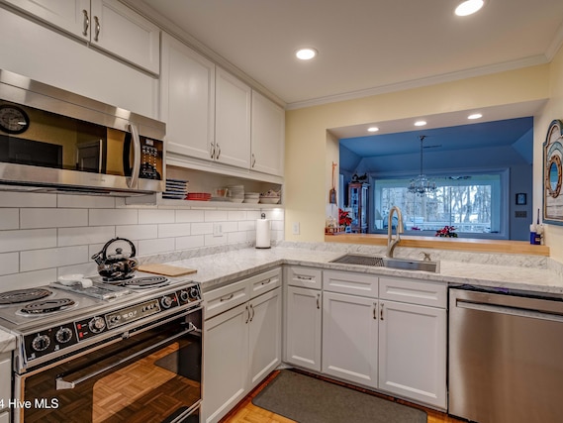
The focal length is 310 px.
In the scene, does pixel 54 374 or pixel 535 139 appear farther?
pixel 535 139

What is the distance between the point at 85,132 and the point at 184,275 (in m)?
0.91

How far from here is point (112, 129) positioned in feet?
4.95

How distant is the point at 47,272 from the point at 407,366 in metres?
2.23

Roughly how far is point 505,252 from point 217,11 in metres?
2.57

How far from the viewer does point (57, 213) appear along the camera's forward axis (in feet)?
5.44

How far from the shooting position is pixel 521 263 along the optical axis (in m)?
2.25

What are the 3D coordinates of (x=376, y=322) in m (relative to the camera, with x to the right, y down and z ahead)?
(0.67, 0.78, 2.17)

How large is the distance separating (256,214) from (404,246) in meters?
1.49

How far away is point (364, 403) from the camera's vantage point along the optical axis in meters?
2.10

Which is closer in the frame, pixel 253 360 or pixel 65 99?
pixel 65 99

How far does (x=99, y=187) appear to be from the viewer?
57.6 inches

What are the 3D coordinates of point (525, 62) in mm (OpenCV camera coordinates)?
(1754, -1065, 2200)

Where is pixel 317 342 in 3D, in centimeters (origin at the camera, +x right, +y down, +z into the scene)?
(28, 101, 238)

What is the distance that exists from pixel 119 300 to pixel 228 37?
170 centimetres

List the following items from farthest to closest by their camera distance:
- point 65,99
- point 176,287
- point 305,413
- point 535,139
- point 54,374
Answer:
point 535,139, point 305,413, point 176,287, point 65,99, point 54,374

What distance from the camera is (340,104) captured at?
293cm

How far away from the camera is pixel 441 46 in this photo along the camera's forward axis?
2042mm

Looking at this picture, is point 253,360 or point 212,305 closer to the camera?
point 212,305

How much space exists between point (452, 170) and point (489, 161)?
64cm

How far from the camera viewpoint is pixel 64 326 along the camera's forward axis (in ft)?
3.63

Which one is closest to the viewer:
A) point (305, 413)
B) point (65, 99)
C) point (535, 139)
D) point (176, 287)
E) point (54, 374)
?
point (54, 374)

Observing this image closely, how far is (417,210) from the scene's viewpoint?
6.98m
